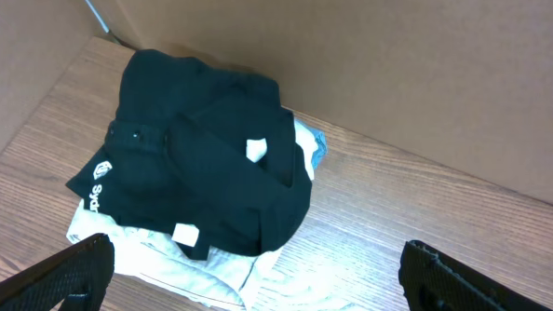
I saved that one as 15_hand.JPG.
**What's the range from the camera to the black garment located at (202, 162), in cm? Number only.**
32.2

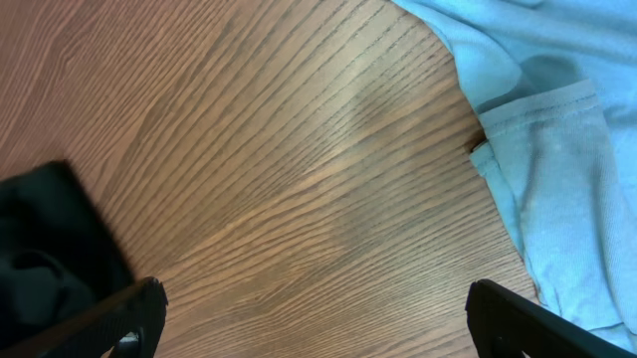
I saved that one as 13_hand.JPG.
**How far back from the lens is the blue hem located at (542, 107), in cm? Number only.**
17.1

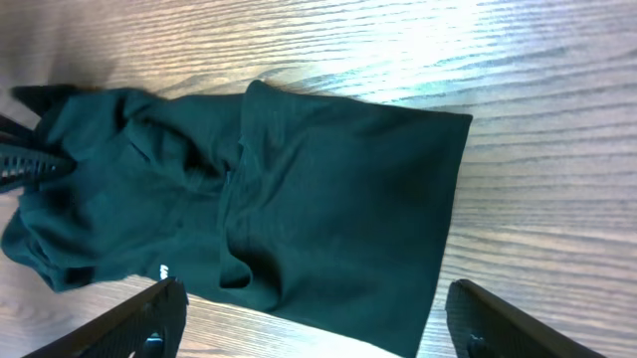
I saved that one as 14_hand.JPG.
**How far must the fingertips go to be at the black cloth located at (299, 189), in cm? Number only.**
15.7

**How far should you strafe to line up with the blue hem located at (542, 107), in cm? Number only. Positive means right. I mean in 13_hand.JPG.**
12.1

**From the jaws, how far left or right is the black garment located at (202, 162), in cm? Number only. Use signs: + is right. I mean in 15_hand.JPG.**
-5.9

